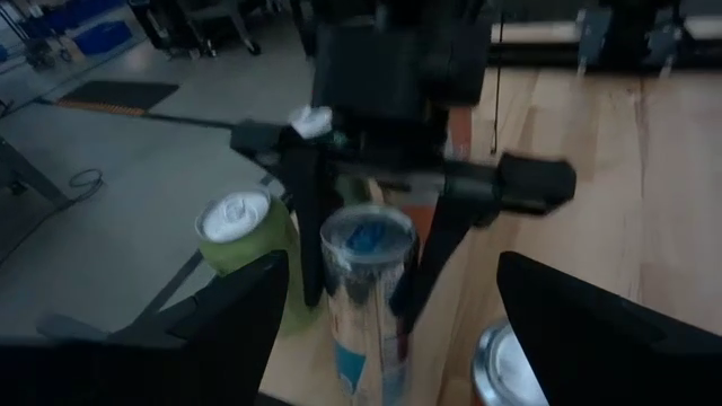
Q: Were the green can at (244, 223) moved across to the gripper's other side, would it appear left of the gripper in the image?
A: No.
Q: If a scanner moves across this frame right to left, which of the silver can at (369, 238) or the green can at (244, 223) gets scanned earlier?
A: The silver can.
